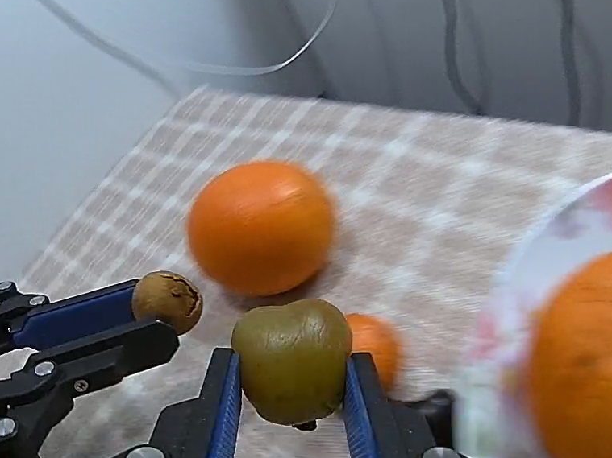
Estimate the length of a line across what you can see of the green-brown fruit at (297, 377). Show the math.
True span: about 3.2 cm
Edge pixels: (285, 304), (306, 426)
Span in the image = sqrt((306 - 285)^2 + (426 - 304)^2) = 124 px
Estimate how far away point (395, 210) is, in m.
0.25
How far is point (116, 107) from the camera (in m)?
0.43
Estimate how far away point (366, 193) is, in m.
0.27
